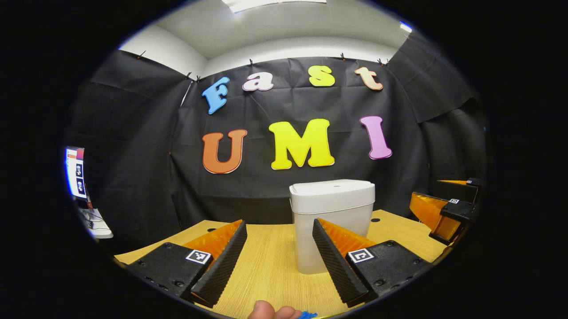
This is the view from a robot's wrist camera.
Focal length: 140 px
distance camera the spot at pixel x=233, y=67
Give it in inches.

34.9

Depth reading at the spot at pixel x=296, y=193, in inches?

10.6

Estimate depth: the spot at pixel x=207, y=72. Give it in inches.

35.7

